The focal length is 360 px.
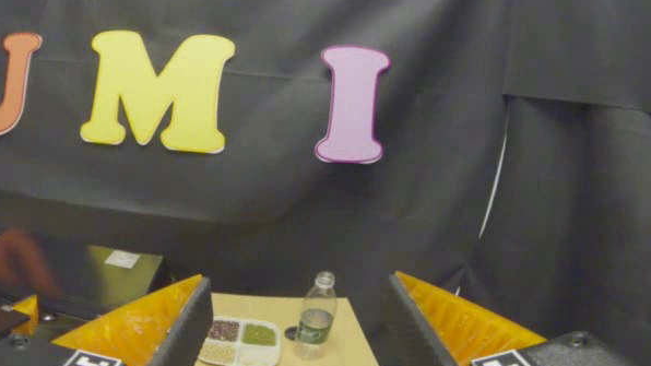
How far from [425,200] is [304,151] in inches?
13.55

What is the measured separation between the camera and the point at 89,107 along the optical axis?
0.646m

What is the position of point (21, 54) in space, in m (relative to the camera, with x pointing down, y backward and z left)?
(-0.333, -0.554, 0.741)

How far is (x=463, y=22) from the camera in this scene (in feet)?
2.498

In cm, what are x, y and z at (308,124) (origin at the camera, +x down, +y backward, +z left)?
(-14.7, -76.5, 3.7)

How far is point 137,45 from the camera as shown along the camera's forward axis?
64.4 centimetres

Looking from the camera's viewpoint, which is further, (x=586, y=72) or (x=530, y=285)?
(x=530, y=285)

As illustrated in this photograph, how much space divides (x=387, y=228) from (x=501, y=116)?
1.466 ft

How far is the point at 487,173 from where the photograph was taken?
0.862 meters

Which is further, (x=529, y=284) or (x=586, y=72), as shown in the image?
(x=529, y=284)

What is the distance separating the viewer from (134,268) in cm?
50.8

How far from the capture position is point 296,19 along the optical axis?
2.313ft

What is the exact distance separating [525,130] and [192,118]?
0.791 meters

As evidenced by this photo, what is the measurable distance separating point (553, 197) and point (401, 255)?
42.5cm

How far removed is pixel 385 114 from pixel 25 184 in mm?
924

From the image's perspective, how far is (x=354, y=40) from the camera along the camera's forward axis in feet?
2.420

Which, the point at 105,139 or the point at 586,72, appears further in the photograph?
the point at 105,139

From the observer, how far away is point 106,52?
0.627 m

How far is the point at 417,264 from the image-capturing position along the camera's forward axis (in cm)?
92.7

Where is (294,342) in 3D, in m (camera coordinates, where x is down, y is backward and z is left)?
(0.368, -0.640, 0.054)

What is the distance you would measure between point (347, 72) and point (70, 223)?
792 millimetres
